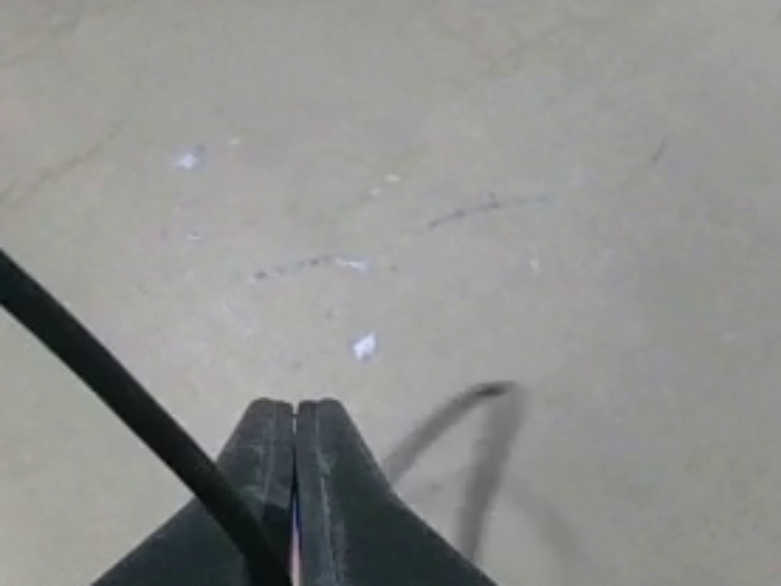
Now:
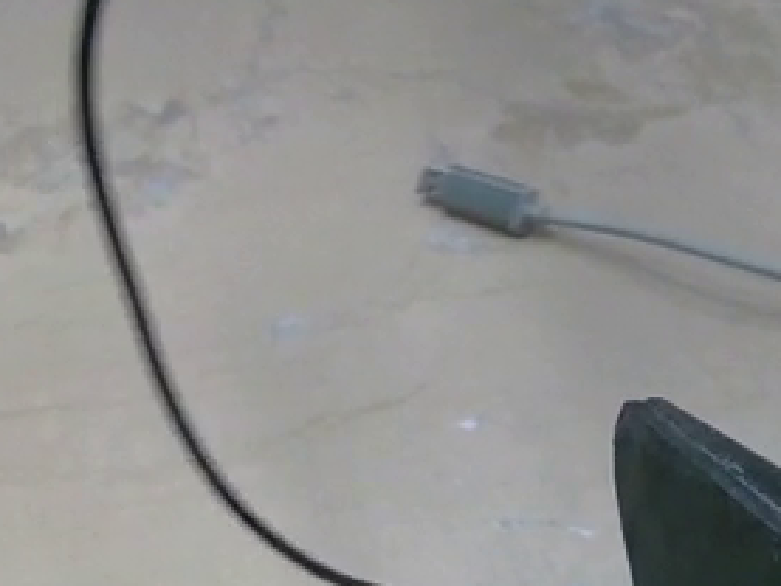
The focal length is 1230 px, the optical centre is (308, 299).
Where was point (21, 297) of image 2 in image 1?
out of view
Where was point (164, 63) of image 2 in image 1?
out of view
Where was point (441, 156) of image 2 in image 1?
out of view
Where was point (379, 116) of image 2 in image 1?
out of view
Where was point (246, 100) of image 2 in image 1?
out of view
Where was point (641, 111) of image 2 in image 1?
out of view
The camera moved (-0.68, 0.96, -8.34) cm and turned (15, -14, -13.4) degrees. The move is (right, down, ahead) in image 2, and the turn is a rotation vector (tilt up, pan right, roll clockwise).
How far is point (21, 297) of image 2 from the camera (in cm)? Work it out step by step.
In image 1: out of view, so can't triangulate
Depth ~ 49.8 cm
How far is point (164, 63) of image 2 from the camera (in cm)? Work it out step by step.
In image 1: out of view, so can't triangulate
Depth ~ 59.0 cm
